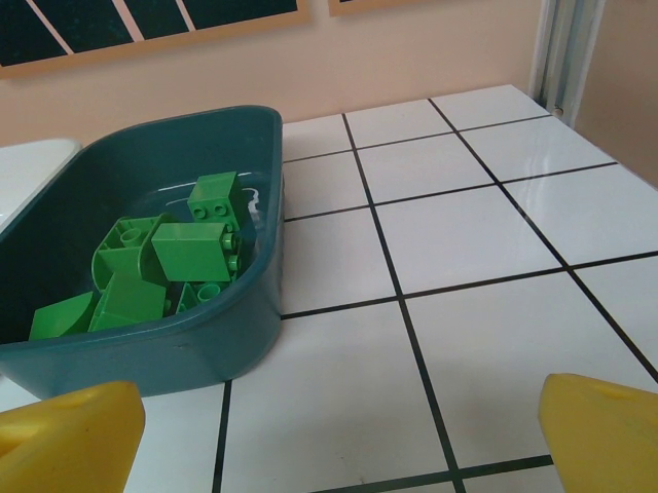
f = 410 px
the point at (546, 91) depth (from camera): 452 mm.
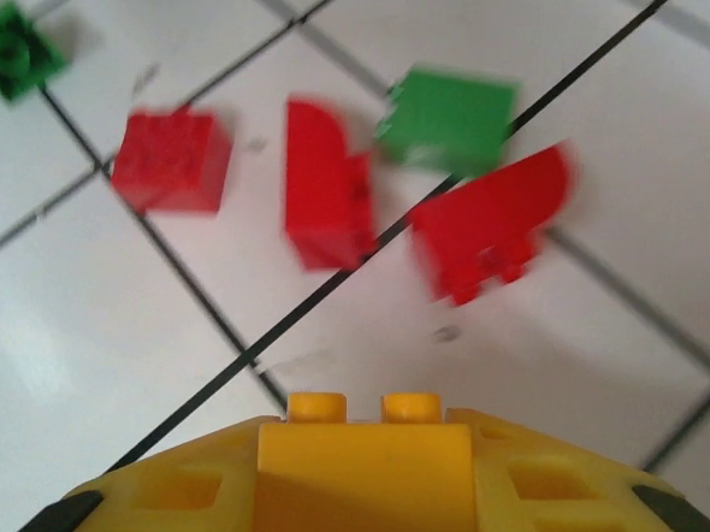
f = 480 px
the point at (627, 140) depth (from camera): 164 mm.
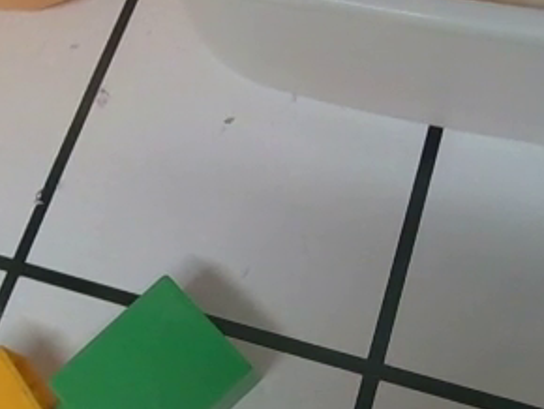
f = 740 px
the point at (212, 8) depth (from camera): 170 mm.
